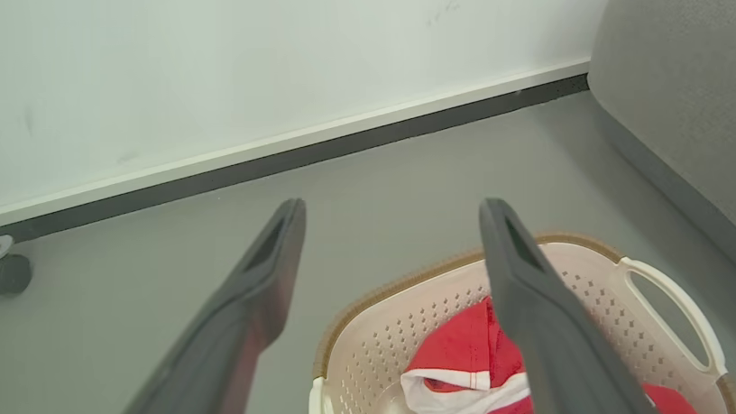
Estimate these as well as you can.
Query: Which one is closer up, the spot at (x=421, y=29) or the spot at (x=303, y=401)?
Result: spot at (x=303, y=401)
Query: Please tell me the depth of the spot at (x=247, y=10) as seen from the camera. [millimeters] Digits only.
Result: 557
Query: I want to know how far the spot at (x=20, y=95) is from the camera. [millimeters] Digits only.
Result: 555
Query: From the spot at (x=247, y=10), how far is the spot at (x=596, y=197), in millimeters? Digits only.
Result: 552
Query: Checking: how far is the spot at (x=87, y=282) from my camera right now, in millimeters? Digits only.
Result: 631
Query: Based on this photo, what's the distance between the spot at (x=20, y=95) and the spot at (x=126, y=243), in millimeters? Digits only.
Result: 241
